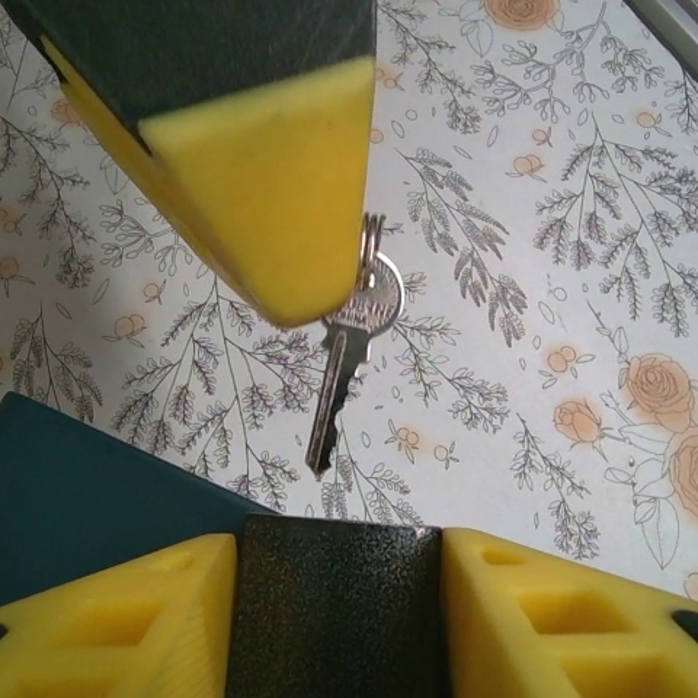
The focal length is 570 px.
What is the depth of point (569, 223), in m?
0.26
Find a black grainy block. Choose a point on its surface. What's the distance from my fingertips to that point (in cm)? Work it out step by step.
Where the fingertips would meet: pixel (337, 557), depth: about 9.4 cm
Black grainy block: pixel (339, 611), depth: about 8.3 cm
Forward = object depth - fingertip depth = 8.3 - 9.4 = -1.1 cm
Right of the fingertips: about 0.0 cm
Down from the fingertips: about 0.4 cm
Distance = sqrt(forward^2 + right^2 + down^2) = sqrt((-1.1)^2 + 0.0^2 + 0.4^2) = 1.2 cm
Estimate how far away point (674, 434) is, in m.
0.23
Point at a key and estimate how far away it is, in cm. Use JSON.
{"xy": [371, 311], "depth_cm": 10.0}
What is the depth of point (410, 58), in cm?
29.8
